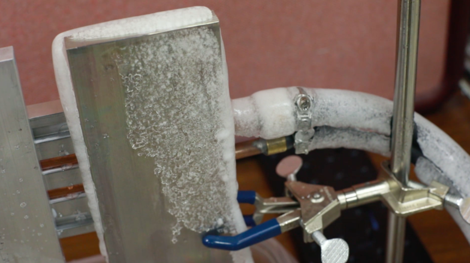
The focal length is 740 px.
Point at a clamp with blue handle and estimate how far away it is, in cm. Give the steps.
Location: (255, 232)
Edges: (205, 245), (299, 218)
Size in the image = √((299 − 205)² + (245 − 218)²) = 98 px
Physical size ≈ 7.6 cm
Distance = focal length × physical size ÷ size in the image = 740 × 7.6 ÷ 98 = 57.4 cm
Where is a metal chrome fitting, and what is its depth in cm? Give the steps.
Location: (303, 121)
Edges: (303, 90), (303, 153)
Size in the image = 153 − 90 = 63 px
Physical size ≈ 4.8 cm
Distance = focal length × physical size ÷ size in the image = 740 × 4.8 ÷ 63 = 56.4 cm
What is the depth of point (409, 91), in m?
0.557
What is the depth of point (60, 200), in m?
0.564
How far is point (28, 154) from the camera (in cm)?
52.5
